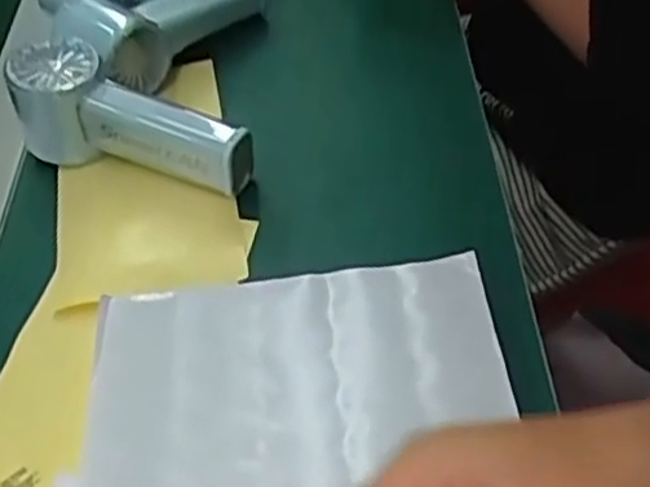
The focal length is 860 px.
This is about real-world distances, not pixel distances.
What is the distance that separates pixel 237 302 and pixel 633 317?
0.625 metres

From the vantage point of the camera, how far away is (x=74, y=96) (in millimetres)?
523

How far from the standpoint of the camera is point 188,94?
1.990 ft

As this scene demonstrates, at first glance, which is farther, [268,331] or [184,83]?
[184,83]

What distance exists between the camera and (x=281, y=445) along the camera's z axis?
0.385m

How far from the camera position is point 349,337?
16.22 inches

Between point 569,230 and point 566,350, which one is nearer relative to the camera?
point 569,230

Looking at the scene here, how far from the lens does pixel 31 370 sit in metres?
0.444

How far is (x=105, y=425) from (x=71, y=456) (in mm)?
20

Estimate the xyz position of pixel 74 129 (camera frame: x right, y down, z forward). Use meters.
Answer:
(-0.149, -0.067, 0.533)

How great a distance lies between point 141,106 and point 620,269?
1.747 ft

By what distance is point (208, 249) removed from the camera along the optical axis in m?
0.490

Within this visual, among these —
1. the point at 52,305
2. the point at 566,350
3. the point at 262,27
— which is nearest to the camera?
the point at 52,305

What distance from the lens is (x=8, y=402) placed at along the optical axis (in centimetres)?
43.1

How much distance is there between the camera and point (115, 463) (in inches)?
15.41

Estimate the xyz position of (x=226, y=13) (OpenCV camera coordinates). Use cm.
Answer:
(-7.2, -17.1, 66.2)

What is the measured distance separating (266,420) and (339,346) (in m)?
0.049

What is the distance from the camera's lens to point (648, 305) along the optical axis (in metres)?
0.910

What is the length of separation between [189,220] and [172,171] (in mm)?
35

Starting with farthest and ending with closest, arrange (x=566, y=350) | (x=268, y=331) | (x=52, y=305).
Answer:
(x=566, y=350) > (x=52, y=305) > (x=268, y=331)

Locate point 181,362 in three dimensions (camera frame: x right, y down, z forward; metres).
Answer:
(-0.070, 0.058, 0.422)

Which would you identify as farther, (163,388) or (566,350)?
(566,350)

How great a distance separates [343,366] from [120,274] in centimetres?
15.4
